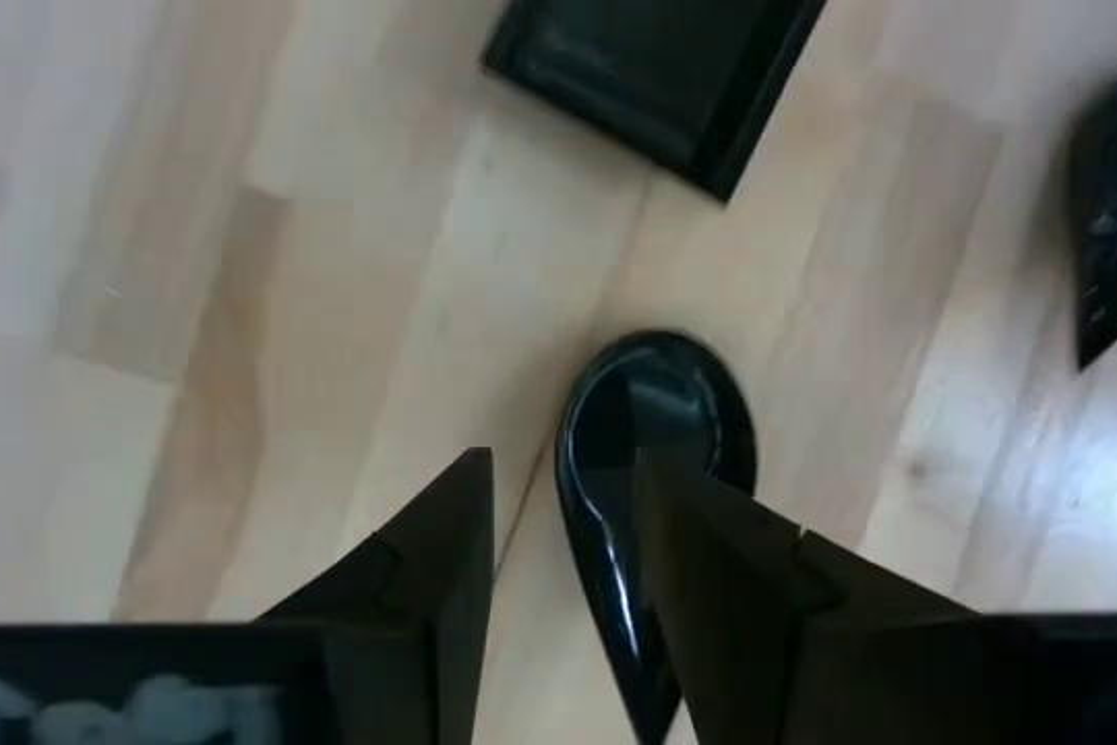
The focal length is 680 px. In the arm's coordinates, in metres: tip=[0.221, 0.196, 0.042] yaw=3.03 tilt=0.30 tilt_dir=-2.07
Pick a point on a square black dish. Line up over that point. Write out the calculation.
Square black dish: at (665, 69)
Where the gripper would land: (533, 428)
Error right in the picture ~ 0.029 m
Error up in the picture ~ 0.084 m
Picture right, in the arm's axes = (cos(yaw), sin(yaw)) = (cos(3.03), sin(3.03)) = (-0.994, 0.111)
Picture up, in the arm's axes = (-sin(yaw), cos(yaw)) = (-0.111, -0.994)
Move = error right * picture right + error up * picture up = 0.029 * (-0.994, 0.111) + 0.084 * (-0.111, -0.994) = (-0.038, -0.080) m
Goal = tip + move = (0.221, 0.196) + (-0.038, -0.080) = (0.183, 0.116) m
Distance to move = sqrt((-0.038)**2 + (-0.080)**2) = 0.089 m
Lined up to begin with (within 0.02 m)? 0.089 >= 0.02, so no
